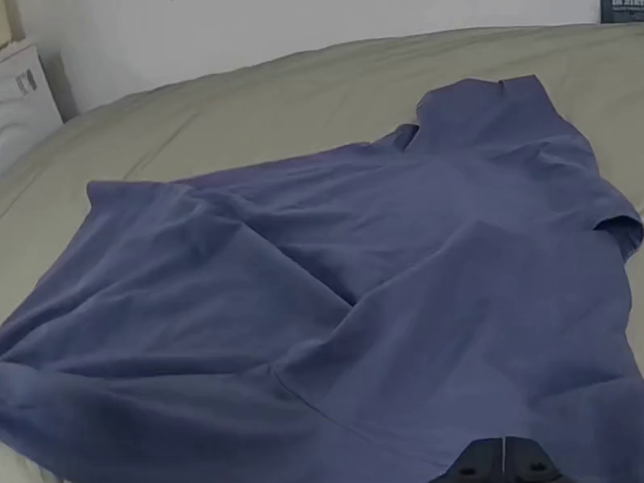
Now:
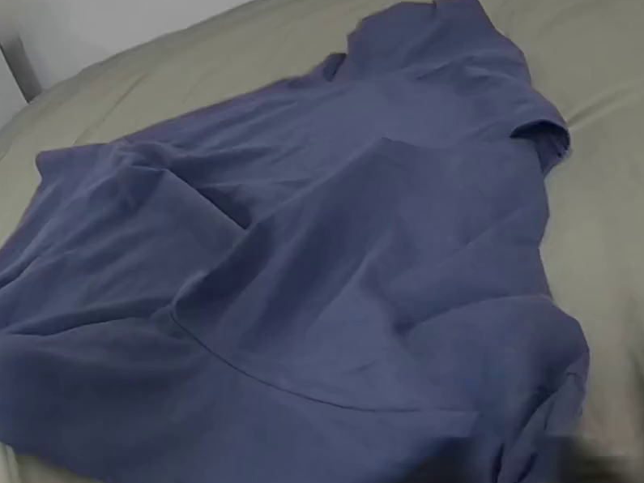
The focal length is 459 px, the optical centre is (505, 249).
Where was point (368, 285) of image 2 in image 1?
[491, 364]
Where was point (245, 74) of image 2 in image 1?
[309, 131]
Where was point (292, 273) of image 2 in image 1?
[406, 347]
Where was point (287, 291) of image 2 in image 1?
[400, 363]
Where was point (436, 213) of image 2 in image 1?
[535, 298]
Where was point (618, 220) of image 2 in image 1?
out of view
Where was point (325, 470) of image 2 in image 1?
out of view
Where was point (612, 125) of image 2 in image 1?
out of view
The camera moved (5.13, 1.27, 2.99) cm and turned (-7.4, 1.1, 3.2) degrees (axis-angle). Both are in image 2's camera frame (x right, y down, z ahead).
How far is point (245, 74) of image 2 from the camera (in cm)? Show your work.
Same point in image 1: (309, 131)
Lens distortion: too large to triangulate
Depth by eye ≈ 50.0 cm
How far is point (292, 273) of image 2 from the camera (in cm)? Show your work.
Same point in image 1: (406, 347)
Lens distortion: too large to triangulate
Depth by eye ≈ 21.7 cm
